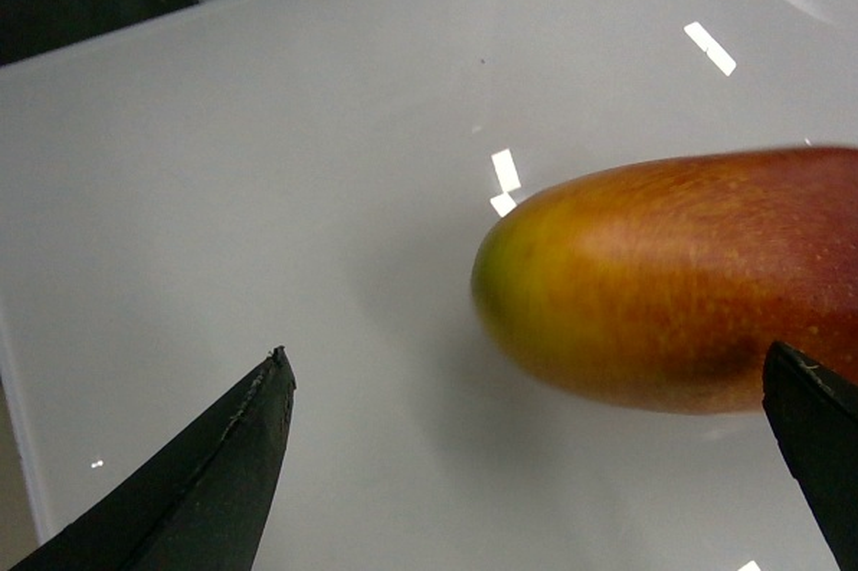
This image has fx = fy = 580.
> What move do the gripper fingers need, in their own frame, to reach the mango at (641, 284) (mm)?
23 millimeters to the right, 8 millimeters up and 14 millimeters forward
